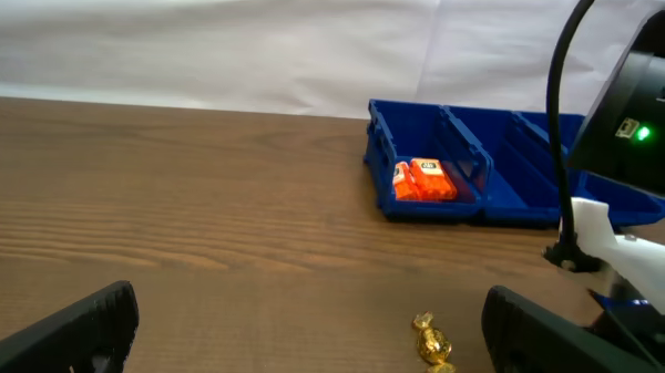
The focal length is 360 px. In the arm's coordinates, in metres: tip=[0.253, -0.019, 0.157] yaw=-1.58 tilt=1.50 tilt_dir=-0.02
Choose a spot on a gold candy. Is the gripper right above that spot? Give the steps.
Gold candy: pixel (432, 343)
Where the gripper would land: below the image
Gap right in the image ≈ 0.101 m
Gap up in the image ≈ 0.099 m
Image right, in the arm's axes = (cos(yaw), sin(yaw)) = (cos(-1.58), sin(-1.58)) = (-0.009, -1.000)
Image up, in the arm's axes = (-sin(yaw), cos(yaw)) = (1.000, -0.009)
Move = gap right × image right + gap up × image up = 0.101 × (-0.009, -1.000) + 0.099 × (1.000, -0.009) = (0.098, -0.102) m
Target = tip + move = (0.253, -0.019) + (0.098, -0.102) = (0.351, -0.121) m
Distance to move = √(0.098² + (-0.102)²) = 0.141 m
Lined up (within 0.02 m)? 0.141 ≥ 0.02, so no
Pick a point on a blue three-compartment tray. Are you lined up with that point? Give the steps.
Blue three-compartment tray: pixel (513, 196)
Where the gripper would land: below the image
Gap right in the image ≈ 0.258 m
Gap up in the image ≈ 0.320 m
Image right, in the arm's axes = (cos(yaw), sin(yaw)) = (cos(-1.58), sin(-1.58)) = (-0.009, -1.000)
Image up, in the arm's axes = (-sin(yaw), cos(yaw)) = (1.000, -0.009)
Move = gap right × image right + gap up × image up = 0.258 × (-0.009, -1.000) + 0.320 × (1.000, -0.009) = (0.318, -0.261) m
Target = tip + move = (0.253, -0.019) + (0.318, -0.261) = (0.571, -0.280) m
Distance to move = √(0.318² + (-0.261)²) = 0.411 m
Lined up (within 0.02 m)? 0.411 ≥ 0.02, so no
